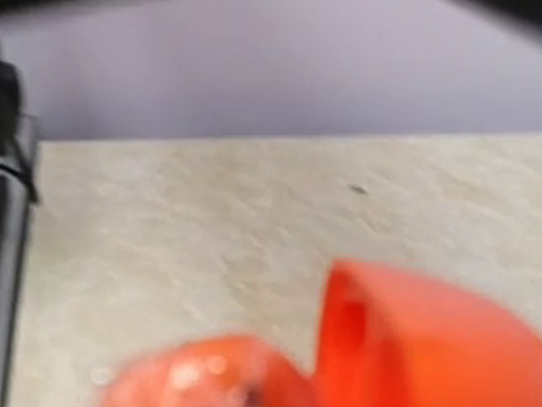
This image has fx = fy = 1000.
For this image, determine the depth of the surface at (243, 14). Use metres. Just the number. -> 0.764
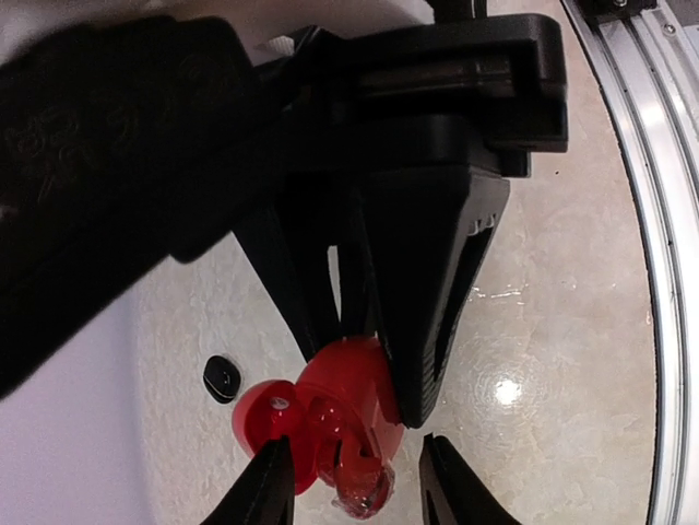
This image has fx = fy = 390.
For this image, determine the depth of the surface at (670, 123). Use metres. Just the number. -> 0.190
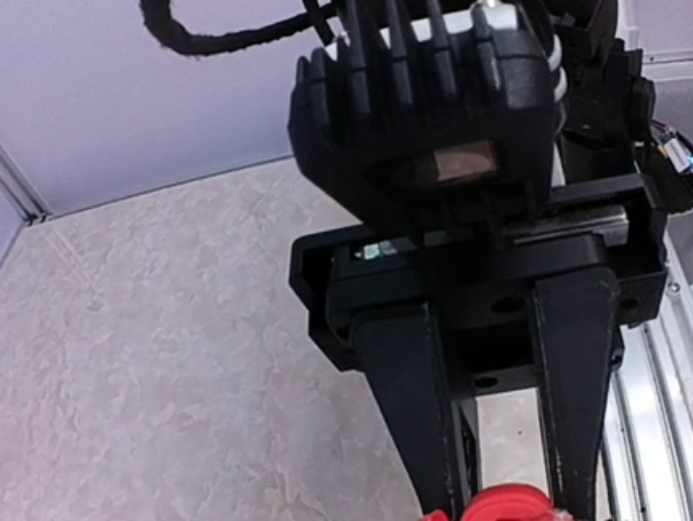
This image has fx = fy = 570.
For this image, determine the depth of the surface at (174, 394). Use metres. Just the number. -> 0.456
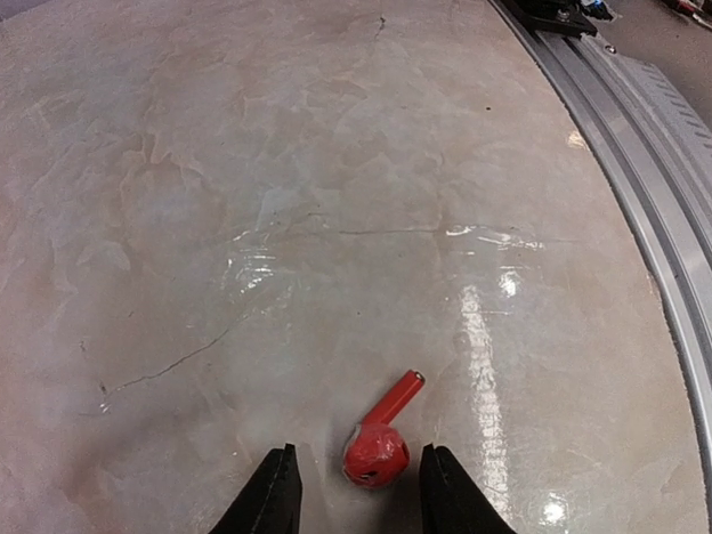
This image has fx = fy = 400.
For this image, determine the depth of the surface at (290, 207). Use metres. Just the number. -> 0.146
